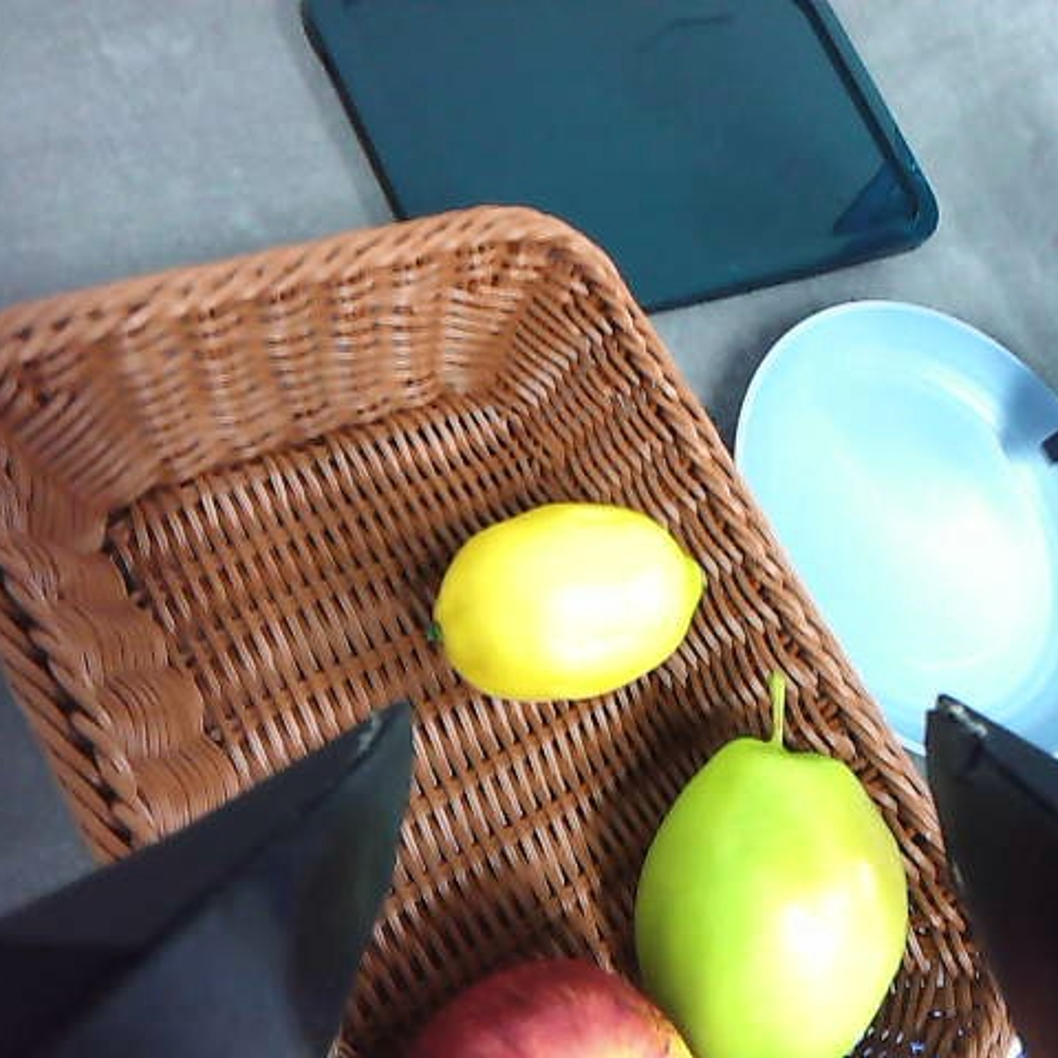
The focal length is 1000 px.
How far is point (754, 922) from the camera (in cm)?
25.9
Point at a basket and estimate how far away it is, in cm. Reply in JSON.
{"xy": [239, 375], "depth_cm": 28.7}
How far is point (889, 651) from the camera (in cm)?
39.9
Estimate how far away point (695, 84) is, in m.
0.46
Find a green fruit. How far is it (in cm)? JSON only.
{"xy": [772, 902], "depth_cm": 26.1}
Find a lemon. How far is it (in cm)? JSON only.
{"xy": [569, 598], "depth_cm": 27.4}
